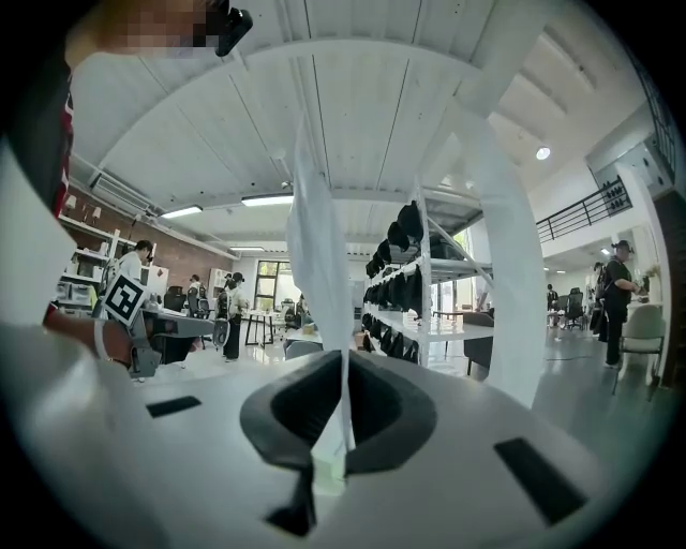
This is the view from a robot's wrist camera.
1. How far away from the viewer does the spot at (x=205, y=307) sit? Use a full sentence.
The camera's distance to the spot at (x=205, y=307) comes out to 2.77 m.
2. quick q: the spot at (x=253, y=305) farther from cam than the spot at (x=400, y=290)?
Yep
3. The spot at (x=253, y=305) to the spot at (x=280, y=183), how far? Reply in plain English.
Straight-line distance, the spot at (x=253, y=305) to the spot at (x=280, y=183): 3.52 m.
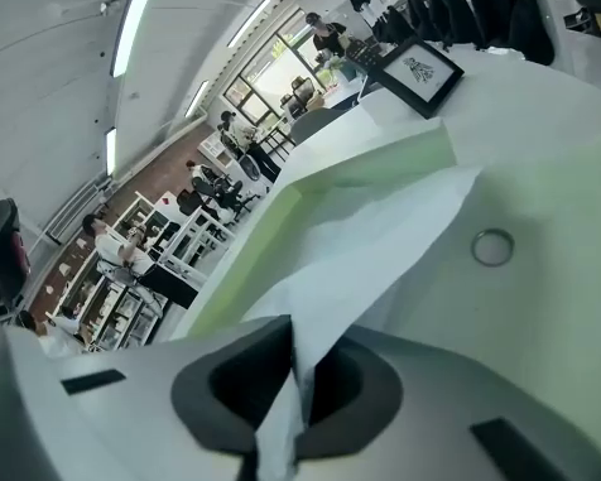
4. How far away from the viewer does the spot at (x=259, y=235) sit? Use a full sentence.
The camera's distance to the spot at (x=259, y=235) comes out to 0.24 m.
5. quick q: the spot at (x=323, y=174) farther from cam than the spot at (x=356, y=86)?
Nope
6. The spot at (x=259, y=235) to the tray at (x=362, y=172), how far? Reply in plain English.
Straight-line distance, the spot at (x=259, y=235) to the tray at (x=362, y=172): 0.14 m.
